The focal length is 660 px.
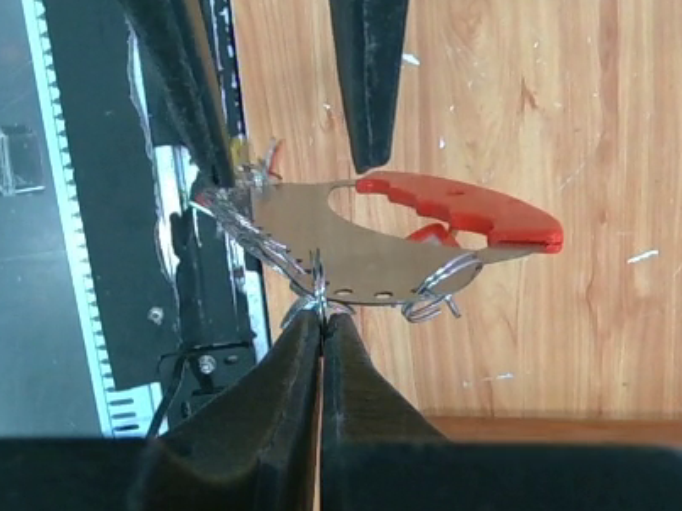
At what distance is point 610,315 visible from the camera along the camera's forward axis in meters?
0.519

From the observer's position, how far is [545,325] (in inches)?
20.25

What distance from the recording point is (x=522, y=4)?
455mm

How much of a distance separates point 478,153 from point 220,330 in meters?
0.228

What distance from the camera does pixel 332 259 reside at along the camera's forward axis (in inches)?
6.55

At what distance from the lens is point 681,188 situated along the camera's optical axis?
50.1 centimetres

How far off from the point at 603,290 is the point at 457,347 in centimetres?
12.4

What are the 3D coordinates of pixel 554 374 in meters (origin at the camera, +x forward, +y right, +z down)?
(0.525, 0.171, 0.095)

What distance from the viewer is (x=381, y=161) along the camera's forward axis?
0.411ft

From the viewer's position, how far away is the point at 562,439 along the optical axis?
0.508 metres

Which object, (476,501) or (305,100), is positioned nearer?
(476,501)

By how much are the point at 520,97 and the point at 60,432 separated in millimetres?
417

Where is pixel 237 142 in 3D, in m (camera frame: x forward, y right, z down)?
(0.452, -0.071, -0.077)

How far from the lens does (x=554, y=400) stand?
0.530 meters

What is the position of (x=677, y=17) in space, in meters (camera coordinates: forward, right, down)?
(0.469, 0.246, -0.174)

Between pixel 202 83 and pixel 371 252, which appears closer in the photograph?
pixel 202 83

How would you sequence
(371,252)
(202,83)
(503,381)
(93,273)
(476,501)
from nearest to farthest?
(476,501)
(202,83)
(371,252)
(93,273)
(503,381)

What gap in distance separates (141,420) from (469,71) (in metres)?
0.350

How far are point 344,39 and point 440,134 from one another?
371 millimetres

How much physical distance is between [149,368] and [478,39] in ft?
1.091

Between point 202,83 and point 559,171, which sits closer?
point 202,83

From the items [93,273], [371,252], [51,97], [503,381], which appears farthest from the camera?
[503,381]

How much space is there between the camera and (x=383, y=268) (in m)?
0.160
